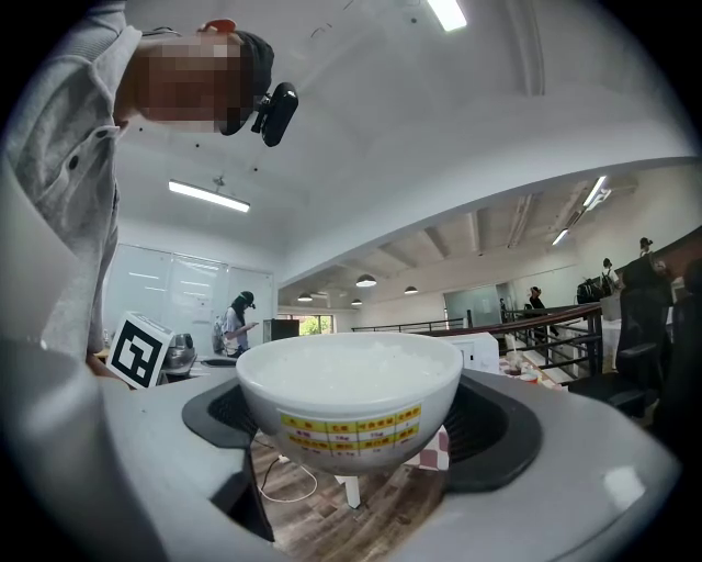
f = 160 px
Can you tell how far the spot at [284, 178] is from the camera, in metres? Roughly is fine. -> 2.69 metres
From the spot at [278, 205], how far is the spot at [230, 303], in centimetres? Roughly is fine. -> 229 centimetres
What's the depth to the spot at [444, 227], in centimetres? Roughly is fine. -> 453 centimetres
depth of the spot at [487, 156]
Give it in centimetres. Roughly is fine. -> 123 centimetres
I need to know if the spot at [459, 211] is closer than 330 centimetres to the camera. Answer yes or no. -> yes
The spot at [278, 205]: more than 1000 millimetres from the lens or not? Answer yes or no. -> yes
